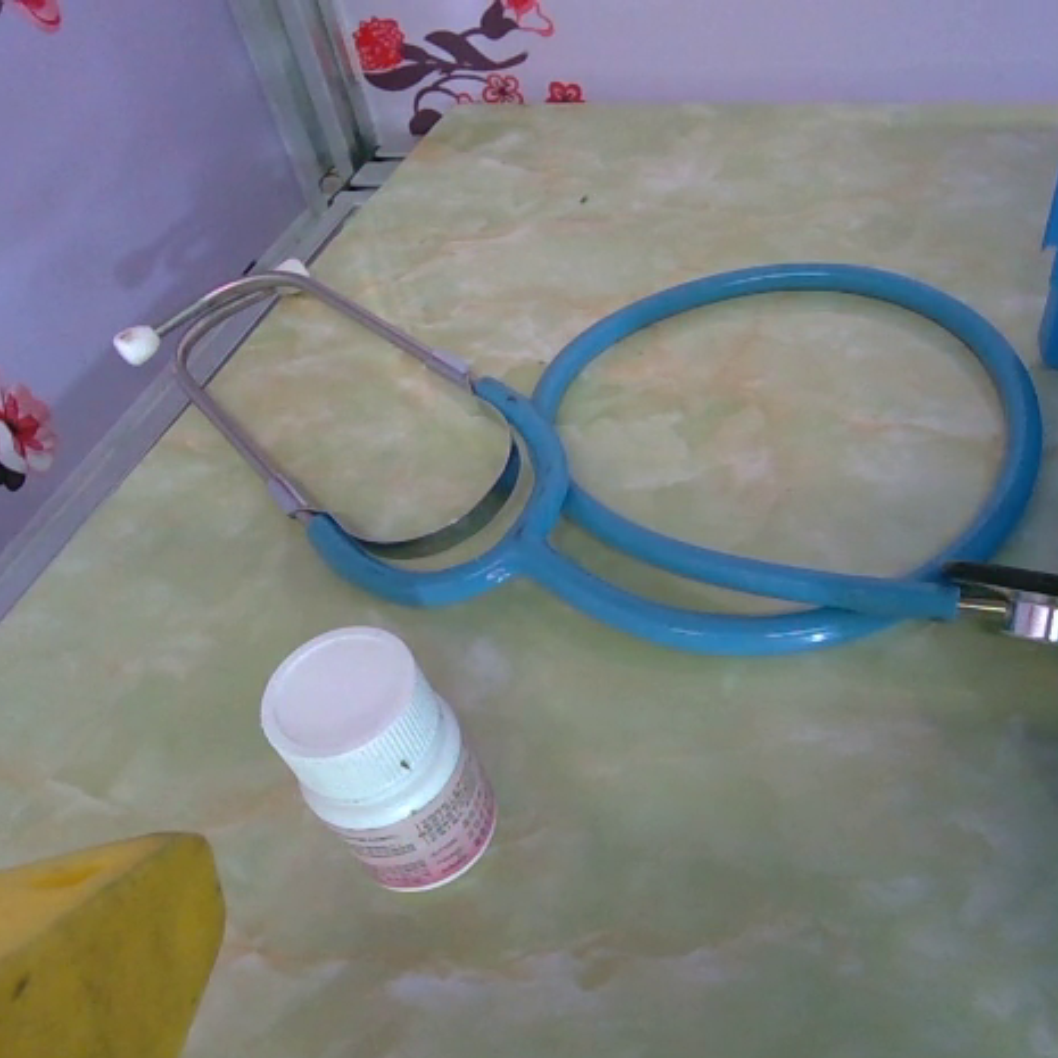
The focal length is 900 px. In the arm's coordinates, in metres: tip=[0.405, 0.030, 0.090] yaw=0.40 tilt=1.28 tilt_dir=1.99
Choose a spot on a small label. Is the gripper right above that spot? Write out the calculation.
Small label: pixel (415, 854)
Going straight down, the gripper lands at: (695, 1037)
Gap right in the picture ~ -0.049 m
Gap up in the picture ~ 0.026 m
Picture right, in the arm's axes = (cos(yaw), sin(yaw)) = (cos(0.40), sin(0.40)) = (0.921, 0.389)
Picture up, in the arm's axes = (-sin(yaw), cos(yaw)) = (-0.389, 0.921)
Move = gap right * picture right + gap up * picture up = -0.049 * (0.921, 0.389) + 0.026 * (-0.389, 0.921) = (-0.055, 0.005) m
New position = tip + move = (0.405, 0.030) + (-0.055, 0.005) = (0.350, 0.035) m
Distance to move = sqrt((-0.055)**2 + 0.005**2) = 0.055 m
Lined up (within 0.02 m)? 0.055 >= 0.02, so no
